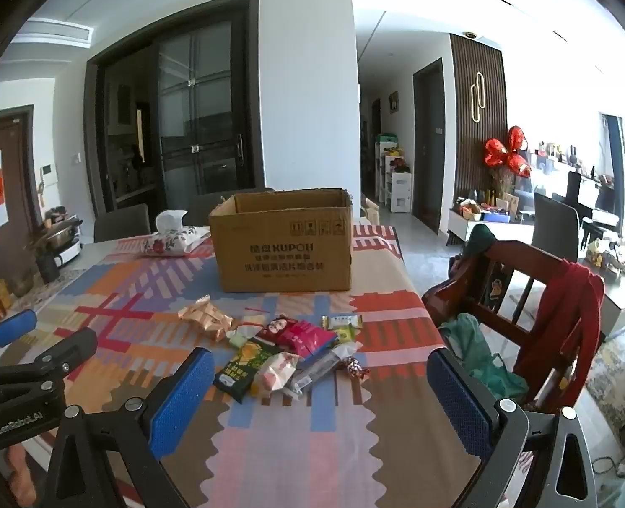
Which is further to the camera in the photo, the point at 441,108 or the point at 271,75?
the point at 441,108

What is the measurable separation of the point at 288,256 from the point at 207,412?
0.262 metres

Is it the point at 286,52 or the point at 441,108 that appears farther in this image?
the point at 441,108

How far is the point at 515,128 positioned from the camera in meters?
1.811

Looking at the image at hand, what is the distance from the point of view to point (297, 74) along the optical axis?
1.276 metres

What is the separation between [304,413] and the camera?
227 mm

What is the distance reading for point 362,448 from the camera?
185 mm

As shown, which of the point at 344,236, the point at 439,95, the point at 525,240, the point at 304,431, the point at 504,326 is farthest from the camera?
the point at 439,95

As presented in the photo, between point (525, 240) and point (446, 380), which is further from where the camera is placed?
point (525, 240)

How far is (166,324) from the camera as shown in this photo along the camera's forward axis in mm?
369

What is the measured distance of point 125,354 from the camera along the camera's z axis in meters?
0.296

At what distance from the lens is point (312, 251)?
1.330 ft

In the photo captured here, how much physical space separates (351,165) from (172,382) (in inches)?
62.18

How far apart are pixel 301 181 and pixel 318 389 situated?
142.4 centimetres

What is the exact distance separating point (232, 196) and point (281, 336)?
0.318 m

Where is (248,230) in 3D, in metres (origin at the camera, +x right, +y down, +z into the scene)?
(-0.100, -0.037, 0.395)

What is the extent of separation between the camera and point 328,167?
4.972 feet

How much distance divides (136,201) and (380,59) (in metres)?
3.612

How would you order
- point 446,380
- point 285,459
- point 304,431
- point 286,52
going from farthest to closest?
point 286,52
point 304,431
point 285,459
point 446,380

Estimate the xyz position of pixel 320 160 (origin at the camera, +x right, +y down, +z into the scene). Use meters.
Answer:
(0.045, -0.570, 1.497)

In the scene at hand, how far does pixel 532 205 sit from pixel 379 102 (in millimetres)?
3493

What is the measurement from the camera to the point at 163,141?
1.516 metres

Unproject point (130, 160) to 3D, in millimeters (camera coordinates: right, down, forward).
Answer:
(-2329, -1238, 2547)
